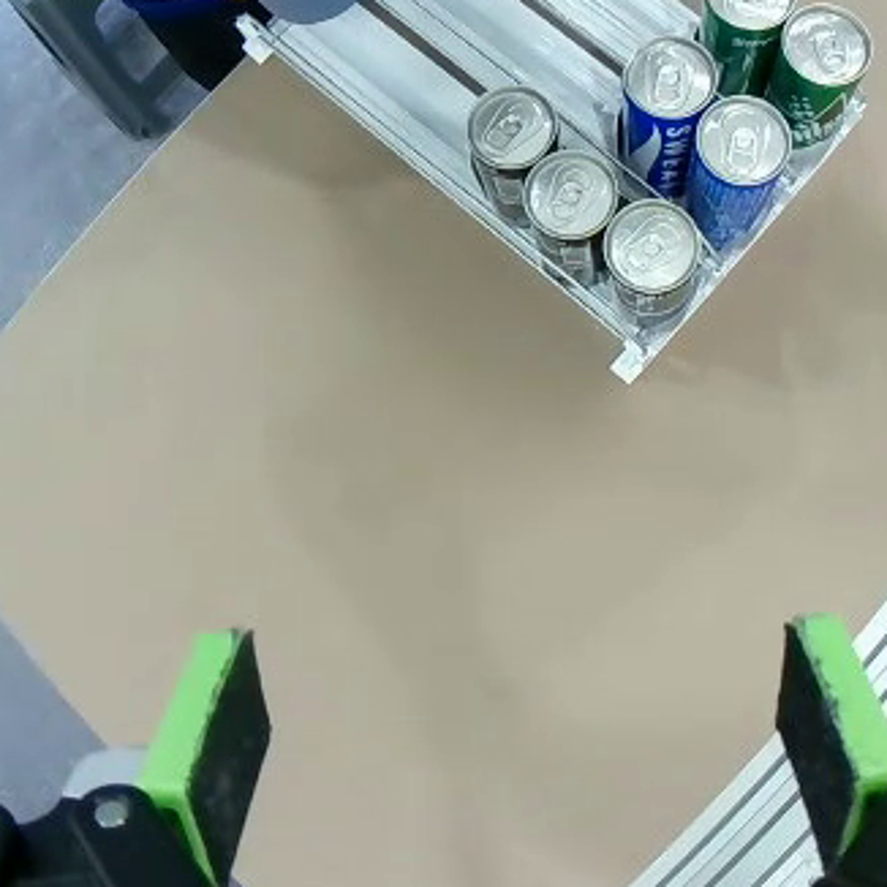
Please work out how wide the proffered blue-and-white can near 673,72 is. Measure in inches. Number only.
1.5
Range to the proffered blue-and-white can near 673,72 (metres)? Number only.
0.516
